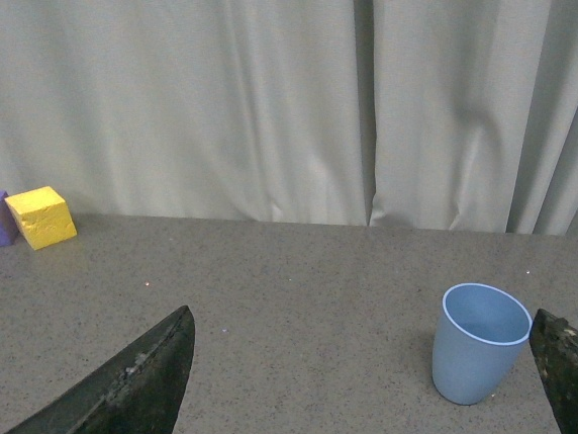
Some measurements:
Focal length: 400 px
gripper opening for the cup - 73mm
the cup distance to camera - 332mm
the curtain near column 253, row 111 z distance from camera - 567mm
the yellow block near column 41, row 215 distance from the curtain - 326mm
